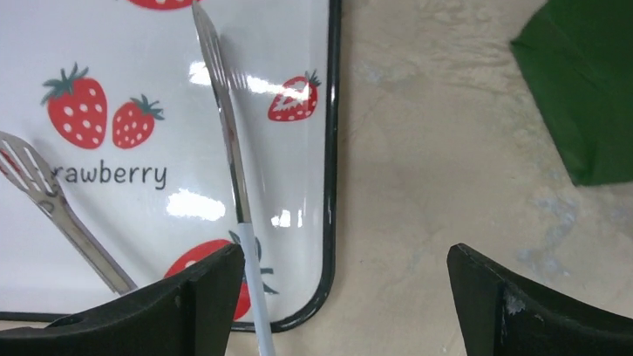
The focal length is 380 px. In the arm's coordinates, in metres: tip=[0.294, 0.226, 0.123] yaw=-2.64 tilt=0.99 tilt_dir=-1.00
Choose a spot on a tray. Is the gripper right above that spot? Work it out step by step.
Tray: at (118, 119)
Where the gripper would land: (365, 249)
Offset right in the picture ~ -0.180 m
Offset up in the picture ~ 0.095 m
Picture right, in the arm's axes = (cos(yaw), sin(yaw)) = (cos(-2.64), sin(-2.64)) = (-0.877, -0.481)
Picture up, in the arm's axes = (-sin(yaw), cos(yaw)) = (0.481, -0.877)
Move = offset right * picture right + offset up * picture up = -0.180 * (-0.877, -0.481) + 0.095 * (0.481, -0.877) = (0.204, 0.003) m
Goal = tip + move = (0.294, 0.226) + (0.204, 0.003) = (0.498, 0.229) m
Distance to move = sqrt(0.204**2 + 0.003**2) = 0.204 m
Lined up (within 0.02 m)? 0.204 >= 0.02, so no
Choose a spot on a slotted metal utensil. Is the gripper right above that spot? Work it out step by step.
Slotted metal utensil: at (10, 152)
Where the gripper would land: (365, 249)
Offset right in the picture ~ -0.245 m
Offset up in the picture ~ 0.068 m
Picture right, in the arm's axes = (cos(yaw), sin(yaw)) = (cos(-2.64), sin(-2.64)) = (-0.877, -0.481)
Picture up, in the arm's axes = (-sin(yaw), cos(yaw)) = (0.481, -0.877)
Move = offset right * picture right + offset up * picture up = -0.245 * (-0.877, -0.481) + 0.068 * (0.481, -0.877) = (0.248, 0.058) m
Goal = tip + move = (0.294, 0.226) + (0.248, 0.058) = (0.542, 0.284) m
Distance to move = sqrt(0.248**2 + 0.058**2) = 0.255 m
Lined up (within 0.02 m)? 0.255 >= 0.02, so no
